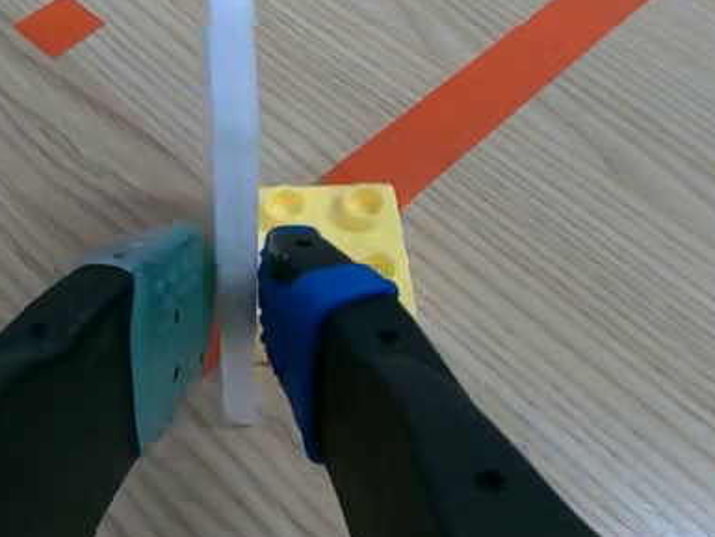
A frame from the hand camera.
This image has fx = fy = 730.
Q1. distance from camera to pixel [119, 437]? No need to be exact. Don't use digits.
A1. four inches

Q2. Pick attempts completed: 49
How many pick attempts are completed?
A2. 49 pick attempts are completed.

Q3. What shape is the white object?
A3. It is a long, thin, straight strip.

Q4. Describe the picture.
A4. A black gripper with teal and blue fingertips is around a thin white strip, with a yellow studded block and orange tape on a wood-grain surface.

Q5. Along the viewing direction, how far away is the spot near [233, 123]? No need to be exact. Don't use digits.
A5. four inches

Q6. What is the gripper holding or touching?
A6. a thin white strip

